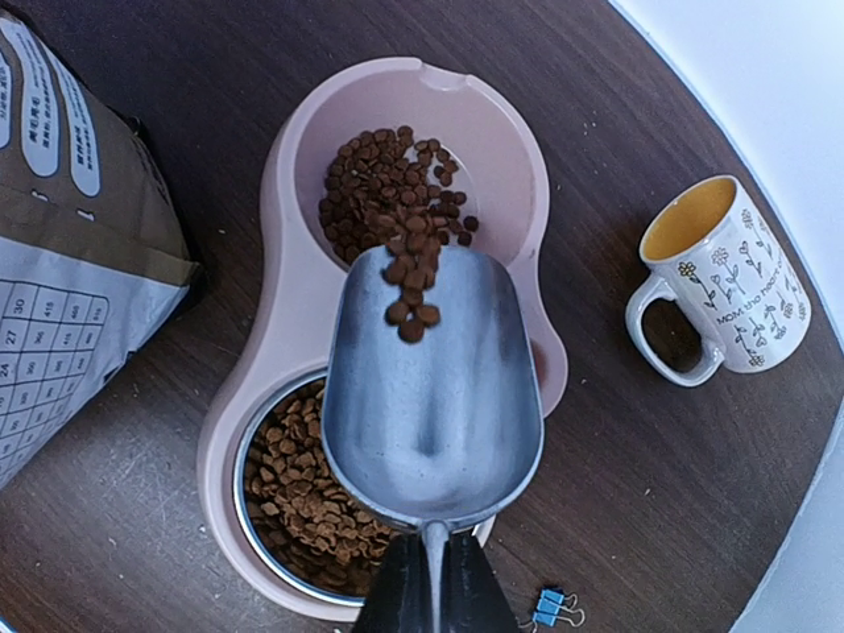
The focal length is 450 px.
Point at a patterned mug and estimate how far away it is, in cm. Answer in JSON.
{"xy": [710, 251], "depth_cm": 22.6}
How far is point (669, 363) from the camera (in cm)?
29.9
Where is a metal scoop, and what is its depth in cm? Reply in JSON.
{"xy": [435, 431], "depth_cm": 11.2}
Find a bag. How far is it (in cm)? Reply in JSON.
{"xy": [98, 267], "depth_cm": 11.8}
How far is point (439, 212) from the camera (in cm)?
25.5
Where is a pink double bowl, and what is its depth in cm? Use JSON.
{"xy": [446, 106], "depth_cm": 23.3}
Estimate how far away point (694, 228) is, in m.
0.28
